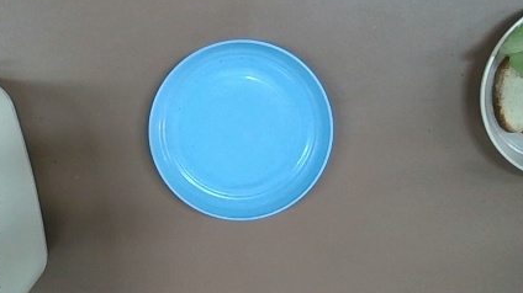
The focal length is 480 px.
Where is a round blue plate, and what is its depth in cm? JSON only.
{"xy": [242, 124], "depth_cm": 53.1}
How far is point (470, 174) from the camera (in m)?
0.54
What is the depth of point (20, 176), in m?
0.50
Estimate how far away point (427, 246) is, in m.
0.56
